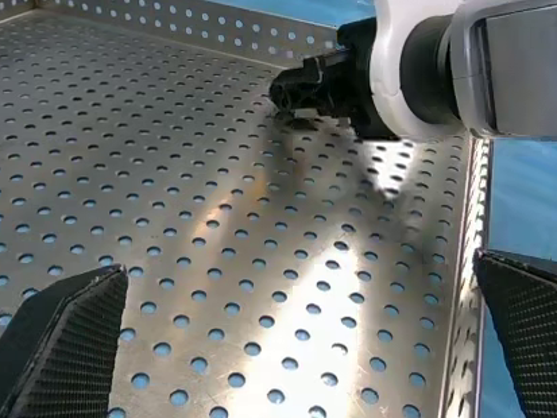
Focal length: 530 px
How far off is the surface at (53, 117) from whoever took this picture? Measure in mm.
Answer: The depth is 325 millimetres.
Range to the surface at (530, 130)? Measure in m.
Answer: The surface at (530, 130) sits about 0.199 metres away.
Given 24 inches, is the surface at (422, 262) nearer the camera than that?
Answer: yes
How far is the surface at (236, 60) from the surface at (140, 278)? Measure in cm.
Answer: ~25.0 centimetres
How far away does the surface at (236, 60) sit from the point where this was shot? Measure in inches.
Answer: The camera is 17.1 inches from the surface at (236, 60).
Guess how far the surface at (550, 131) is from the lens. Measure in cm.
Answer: Around 19.3 centimetres.
